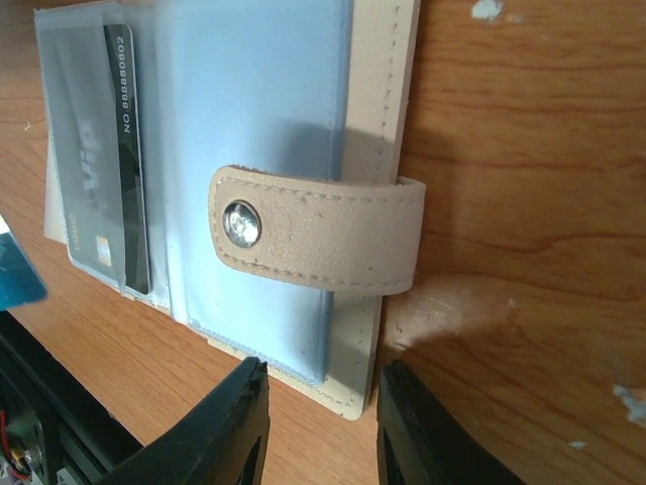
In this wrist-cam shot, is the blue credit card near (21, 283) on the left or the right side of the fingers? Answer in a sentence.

Aligning the TCP with the blue credit card near (21, 283) requires a shift to the left.

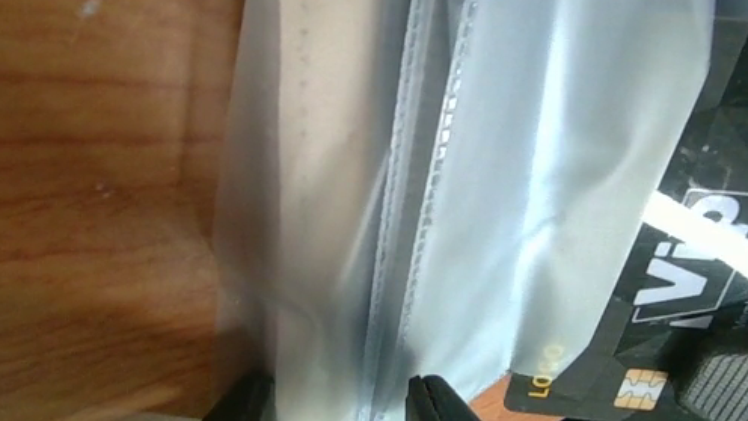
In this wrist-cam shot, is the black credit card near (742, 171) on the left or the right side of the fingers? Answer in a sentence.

Aligning the TCP with the black credit card near (742, 171) requires a shift to the right.

